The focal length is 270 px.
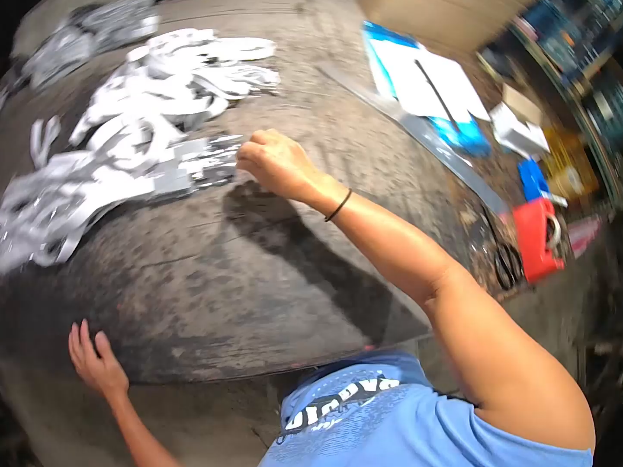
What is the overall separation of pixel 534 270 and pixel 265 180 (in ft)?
2.169

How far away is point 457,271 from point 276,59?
630mm

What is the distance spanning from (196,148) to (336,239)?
31.4 cm

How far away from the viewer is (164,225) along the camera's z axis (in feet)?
1.379

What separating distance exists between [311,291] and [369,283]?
0.338 ft

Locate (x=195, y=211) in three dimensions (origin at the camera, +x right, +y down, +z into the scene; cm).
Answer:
(-20.4, -3.9, 43.4)

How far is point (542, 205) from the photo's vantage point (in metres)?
0.491

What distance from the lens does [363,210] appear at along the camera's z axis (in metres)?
0.337

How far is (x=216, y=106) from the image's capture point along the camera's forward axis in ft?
1.549

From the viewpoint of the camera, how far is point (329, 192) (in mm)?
348

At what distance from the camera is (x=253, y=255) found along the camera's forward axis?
0.438 metres

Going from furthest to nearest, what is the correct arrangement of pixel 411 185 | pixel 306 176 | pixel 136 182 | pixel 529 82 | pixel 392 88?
1. pixel 529 82
2. pixel 392 88
3. pixel 411 185
4. pixel 136 182
5. pixel 306 176

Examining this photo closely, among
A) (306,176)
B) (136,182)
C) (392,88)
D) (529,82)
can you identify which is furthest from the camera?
(529,82)

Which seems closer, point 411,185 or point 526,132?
point 411,185

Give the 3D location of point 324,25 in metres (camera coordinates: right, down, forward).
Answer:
(0.031, -0.662, 0.652)

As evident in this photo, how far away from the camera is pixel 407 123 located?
587mm

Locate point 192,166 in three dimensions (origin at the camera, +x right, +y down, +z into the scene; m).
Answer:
(-0.218, -0.120, 0.438)

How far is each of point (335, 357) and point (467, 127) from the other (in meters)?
0.693

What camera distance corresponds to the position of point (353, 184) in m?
0.515

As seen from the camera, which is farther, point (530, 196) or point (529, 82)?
point (529, 82)

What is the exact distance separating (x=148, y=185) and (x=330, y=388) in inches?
17.38

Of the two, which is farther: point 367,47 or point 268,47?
point 367,47

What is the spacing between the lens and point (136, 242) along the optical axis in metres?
0.398
